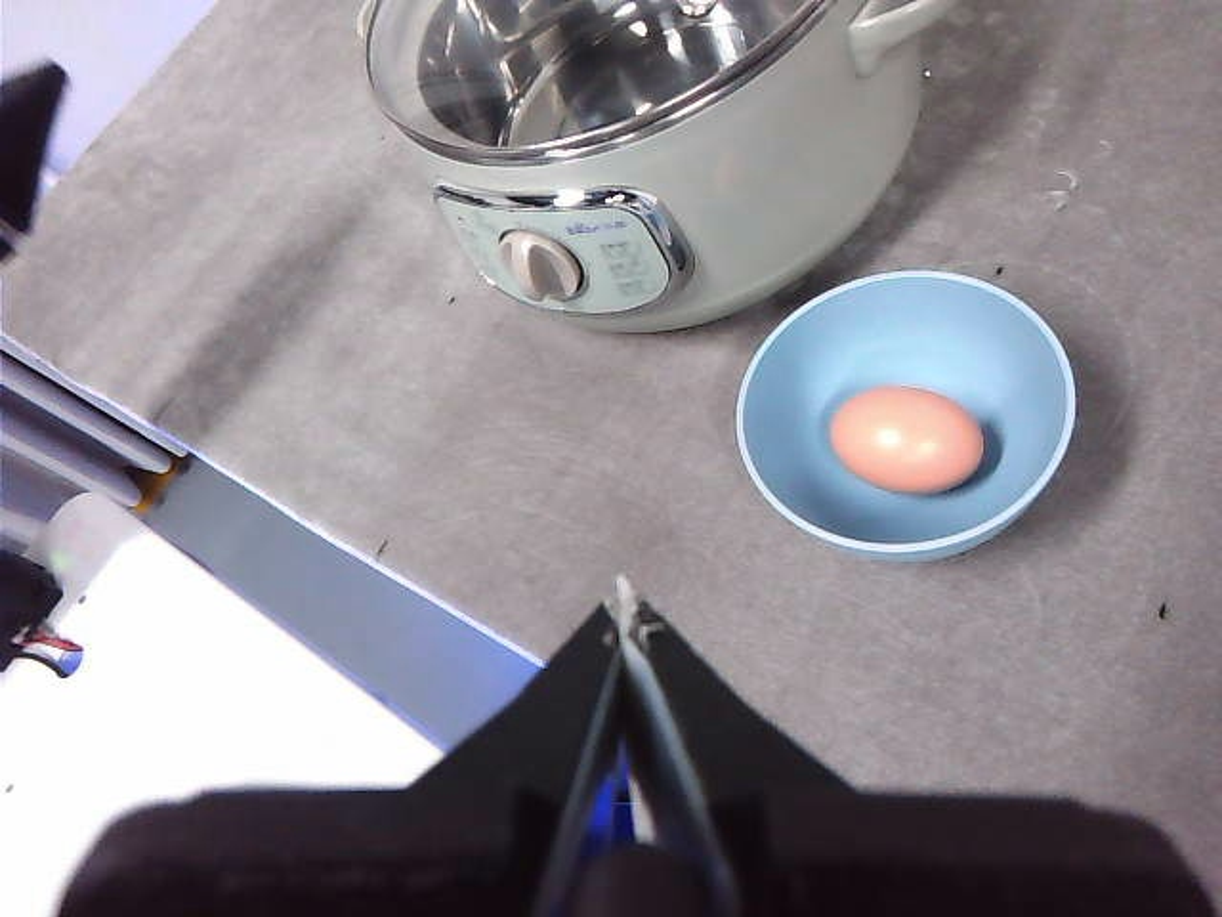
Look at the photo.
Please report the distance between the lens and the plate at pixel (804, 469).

It's roughly 36.0 cm from the lens.

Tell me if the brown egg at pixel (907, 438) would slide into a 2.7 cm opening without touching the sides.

No

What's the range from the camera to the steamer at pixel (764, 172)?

34.7 cm from the camera.

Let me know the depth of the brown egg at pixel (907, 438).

It's 33.2 cm away.

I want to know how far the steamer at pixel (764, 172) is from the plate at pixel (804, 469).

Just about 12.2 cm.

